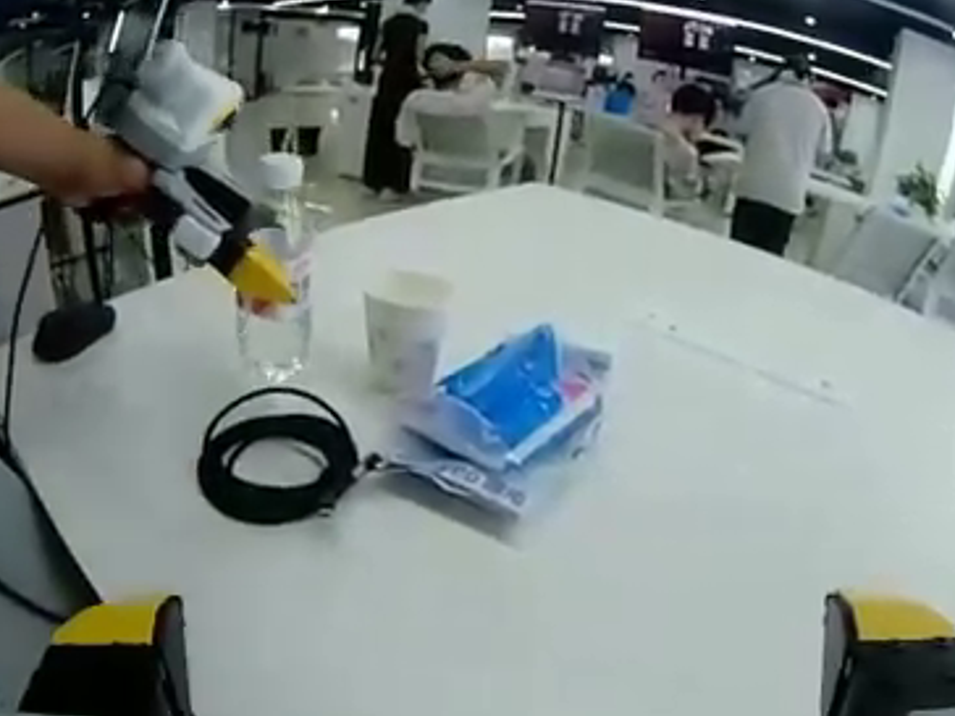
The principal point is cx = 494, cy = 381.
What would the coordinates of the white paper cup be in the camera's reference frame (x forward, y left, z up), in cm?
(43.7, 7.0, 5.0)

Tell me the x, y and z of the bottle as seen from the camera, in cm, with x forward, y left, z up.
(38.4, 16.8, 2.3)

